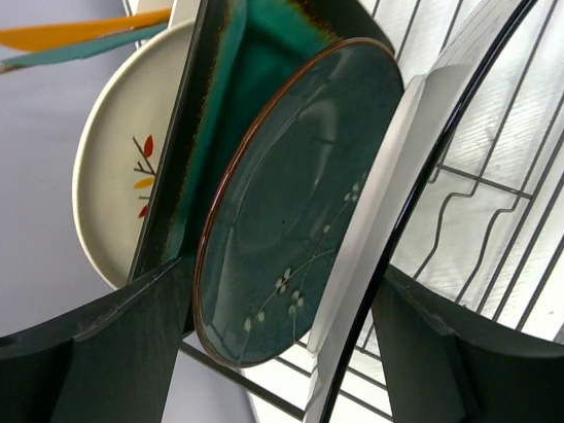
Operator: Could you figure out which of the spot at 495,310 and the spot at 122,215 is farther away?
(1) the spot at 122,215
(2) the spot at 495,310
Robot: 2
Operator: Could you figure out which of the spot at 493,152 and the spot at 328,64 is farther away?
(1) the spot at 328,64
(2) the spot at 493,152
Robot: 2
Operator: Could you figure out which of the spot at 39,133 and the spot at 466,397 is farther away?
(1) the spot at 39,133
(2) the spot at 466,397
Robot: 1
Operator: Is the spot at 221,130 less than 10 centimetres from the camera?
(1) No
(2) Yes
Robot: 1
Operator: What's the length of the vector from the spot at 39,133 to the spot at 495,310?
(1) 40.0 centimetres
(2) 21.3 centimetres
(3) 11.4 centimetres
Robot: 1
